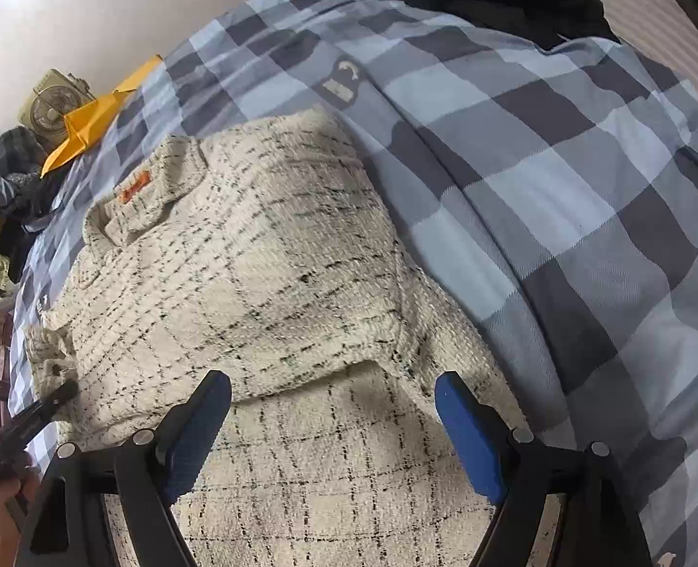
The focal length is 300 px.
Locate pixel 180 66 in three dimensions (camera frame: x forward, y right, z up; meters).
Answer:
(0.426, -0.334, 0.451)

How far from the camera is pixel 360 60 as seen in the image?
10.78 inches

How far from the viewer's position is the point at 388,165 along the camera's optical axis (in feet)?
0.709

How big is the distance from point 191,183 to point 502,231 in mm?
277

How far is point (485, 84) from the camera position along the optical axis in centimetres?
22.4

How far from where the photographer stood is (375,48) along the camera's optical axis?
280mm

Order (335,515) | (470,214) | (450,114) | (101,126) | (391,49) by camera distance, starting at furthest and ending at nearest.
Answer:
1. (101,126)
2. (391,49)
3. (450,114)
4. (470,214)
5. (335,515)

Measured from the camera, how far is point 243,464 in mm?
158

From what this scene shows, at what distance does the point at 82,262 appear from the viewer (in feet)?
0.963

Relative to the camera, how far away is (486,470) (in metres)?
0.066

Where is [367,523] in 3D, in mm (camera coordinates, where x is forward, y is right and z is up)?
(130, 13, -134)

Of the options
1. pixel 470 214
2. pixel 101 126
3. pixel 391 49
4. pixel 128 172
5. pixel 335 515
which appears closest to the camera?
pixel 335 515

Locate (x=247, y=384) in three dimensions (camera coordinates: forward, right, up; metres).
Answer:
(0.170, -0.061, -0.061)

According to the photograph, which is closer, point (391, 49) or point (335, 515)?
point (335, 515)

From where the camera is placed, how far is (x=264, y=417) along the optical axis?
16.6 centimetres

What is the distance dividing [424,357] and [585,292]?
115 mm

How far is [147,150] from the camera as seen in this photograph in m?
0.352

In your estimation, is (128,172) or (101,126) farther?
(101,126)

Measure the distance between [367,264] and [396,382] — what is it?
0.066m

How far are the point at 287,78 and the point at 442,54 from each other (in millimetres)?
185

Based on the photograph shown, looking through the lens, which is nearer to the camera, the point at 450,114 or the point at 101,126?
the point at 450,114

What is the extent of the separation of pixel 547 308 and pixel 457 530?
0.137 meters

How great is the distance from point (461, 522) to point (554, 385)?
91 millimetres
